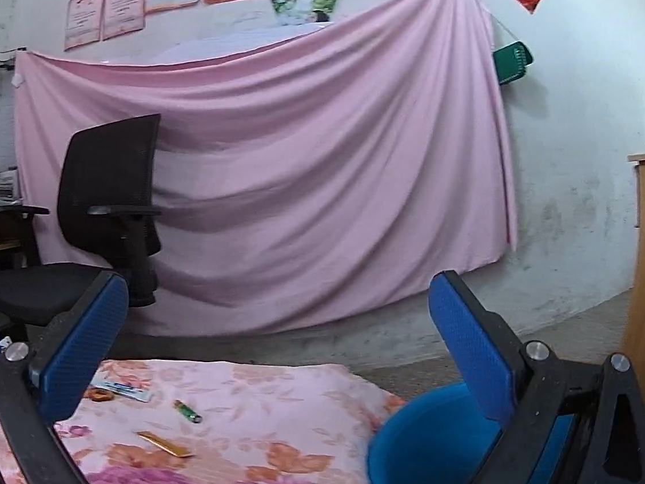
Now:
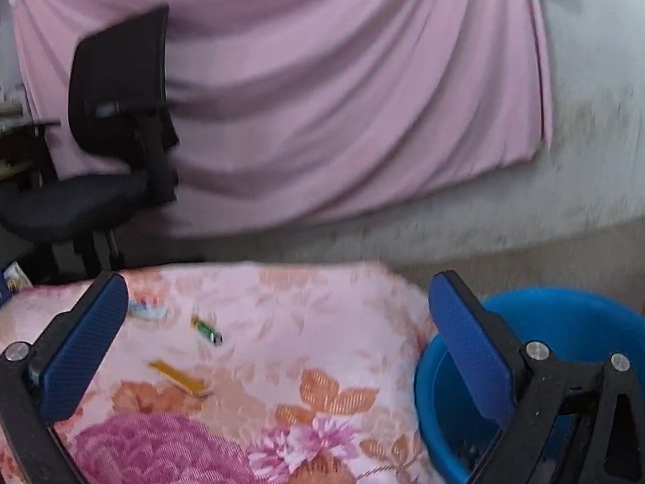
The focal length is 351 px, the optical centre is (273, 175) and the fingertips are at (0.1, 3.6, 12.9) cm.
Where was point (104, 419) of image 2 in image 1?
[100, 469]
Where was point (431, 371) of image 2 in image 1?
[384, 446]
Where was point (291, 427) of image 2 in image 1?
[260, 481]
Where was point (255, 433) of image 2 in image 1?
out of view
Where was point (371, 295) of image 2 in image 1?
[331, 388]
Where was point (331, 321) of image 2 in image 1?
[295, 408]
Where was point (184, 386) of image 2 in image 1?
[169, 450]
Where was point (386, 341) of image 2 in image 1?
[341, 423]
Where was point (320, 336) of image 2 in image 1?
[285, 419]
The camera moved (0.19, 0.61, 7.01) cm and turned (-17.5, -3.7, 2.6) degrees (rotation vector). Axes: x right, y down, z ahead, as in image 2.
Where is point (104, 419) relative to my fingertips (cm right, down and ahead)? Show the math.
Same point in image 1: (100, 469)
Lens distortion: too large to triangulate
Depth ≈ 17.3 cm
Right of the camera ≈ -11.3 cm
Down from the camera ≈ 16.3 cm
From the fingertips = (right, down, depth) - fingertips = (-11.3, 16.3, 17.3) - (0.1, 3.6, 12.9) = (-11.4, 12.7, 4.4) cm
Between the fingers? no
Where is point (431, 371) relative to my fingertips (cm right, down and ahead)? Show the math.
Same point in image 1: (384, 446)
Lens distortion: too large to triangulate
Depth ≈ 24.1 cm
Right of the camera ≈ 13.3 cm
Down from the camera ≈ 16.5 cm
From the fingertips = (right, down, depth) - fingertips = (13.3, 16.5, 24.1) - (0.1, 3.6, 12.9) = (13.2, 12.9, 11.2) cm
Between the fingers? no
